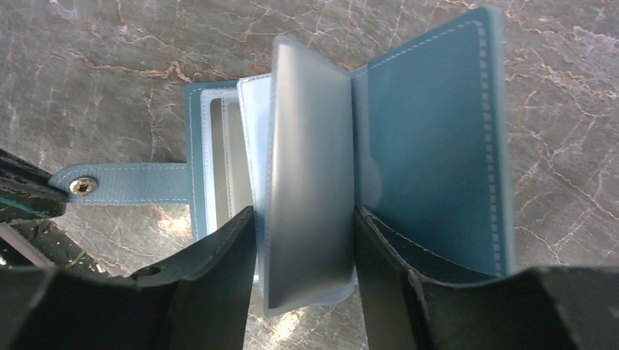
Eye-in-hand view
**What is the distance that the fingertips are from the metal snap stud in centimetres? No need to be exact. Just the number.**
10

